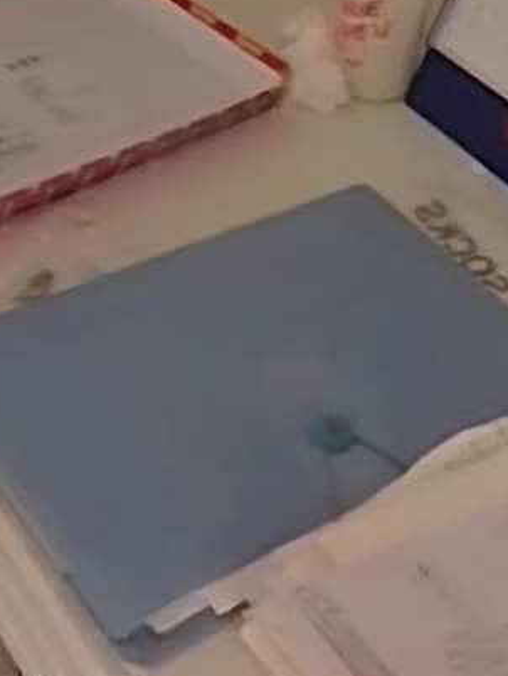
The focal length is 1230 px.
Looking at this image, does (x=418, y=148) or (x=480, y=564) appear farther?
(x=418, y=148)

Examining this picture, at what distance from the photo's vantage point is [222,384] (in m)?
0.662

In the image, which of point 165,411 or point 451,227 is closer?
point 165,411

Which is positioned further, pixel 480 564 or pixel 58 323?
pixel 58 323

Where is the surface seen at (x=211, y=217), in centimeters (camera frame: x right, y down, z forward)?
(-2.8, -7.9, 80.9)

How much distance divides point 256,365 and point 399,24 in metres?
0.328

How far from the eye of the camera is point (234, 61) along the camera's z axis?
0.887 m

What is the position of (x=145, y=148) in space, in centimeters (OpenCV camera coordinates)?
(-7.2, -12.5, 81.9)

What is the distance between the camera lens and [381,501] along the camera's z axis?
0.567 meters

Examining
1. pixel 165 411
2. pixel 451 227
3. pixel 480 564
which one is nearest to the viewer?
pixel 480 564

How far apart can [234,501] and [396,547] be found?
4.95 inches

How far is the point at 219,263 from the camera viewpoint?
28.59 inches

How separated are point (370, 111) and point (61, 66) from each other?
23.1 cm

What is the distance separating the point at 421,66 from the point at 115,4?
0.246 meters

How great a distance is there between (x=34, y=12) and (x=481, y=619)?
2.041 feet

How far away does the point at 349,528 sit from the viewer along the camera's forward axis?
552mm

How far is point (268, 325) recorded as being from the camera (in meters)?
0.676

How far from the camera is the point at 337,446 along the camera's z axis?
0.653 m

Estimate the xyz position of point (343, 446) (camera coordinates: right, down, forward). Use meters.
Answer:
(0.048, 0.058, 0.655)

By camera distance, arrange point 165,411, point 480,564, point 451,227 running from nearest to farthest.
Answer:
point 480,564
point 165,411
point 451,227

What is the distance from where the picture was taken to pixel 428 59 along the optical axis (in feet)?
2.890

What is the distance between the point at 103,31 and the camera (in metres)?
0.939

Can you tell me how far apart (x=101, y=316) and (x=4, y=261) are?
9.8 cm
